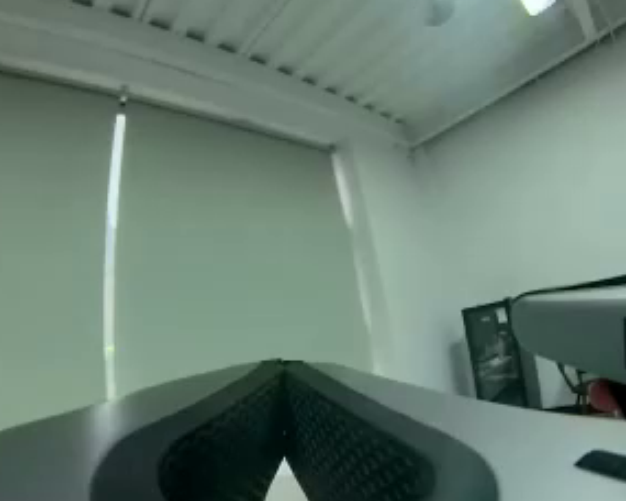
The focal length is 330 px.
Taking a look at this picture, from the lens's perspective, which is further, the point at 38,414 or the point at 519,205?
the point at 519,205

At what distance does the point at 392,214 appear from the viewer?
2799 millimetres

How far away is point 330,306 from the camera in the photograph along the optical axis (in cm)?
233.3

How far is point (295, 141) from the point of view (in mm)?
2564

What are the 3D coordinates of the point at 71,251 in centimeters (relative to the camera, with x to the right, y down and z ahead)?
(-114.4, 3.9, 134.8)

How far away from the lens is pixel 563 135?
2340 mm

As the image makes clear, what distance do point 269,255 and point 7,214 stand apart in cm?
148.0

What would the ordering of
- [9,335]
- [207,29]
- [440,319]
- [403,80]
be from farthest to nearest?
[440,319] > [403,80] > [207,29] > [9,335]

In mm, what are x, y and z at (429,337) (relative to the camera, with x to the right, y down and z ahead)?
(955, 725, 2694)

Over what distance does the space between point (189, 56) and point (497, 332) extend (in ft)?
9.510

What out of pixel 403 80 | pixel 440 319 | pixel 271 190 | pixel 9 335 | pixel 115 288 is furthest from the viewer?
pixel 440 319

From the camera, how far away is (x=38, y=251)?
48.97 inches

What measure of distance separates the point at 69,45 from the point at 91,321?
60.00 inches

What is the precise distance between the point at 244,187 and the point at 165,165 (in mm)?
541

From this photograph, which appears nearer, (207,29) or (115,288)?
(115,288)

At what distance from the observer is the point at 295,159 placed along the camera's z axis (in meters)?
2.511

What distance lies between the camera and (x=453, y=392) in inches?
108.30

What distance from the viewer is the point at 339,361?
224.9 centimetres

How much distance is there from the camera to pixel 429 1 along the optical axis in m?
1.449

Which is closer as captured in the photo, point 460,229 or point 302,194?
point 302,194

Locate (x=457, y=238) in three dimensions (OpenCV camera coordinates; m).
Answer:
(1.388, -0.090, 3.083)

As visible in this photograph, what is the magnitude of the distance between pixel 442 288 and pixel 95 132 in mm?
3020

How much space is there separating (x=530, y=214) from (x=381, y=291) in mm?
1477
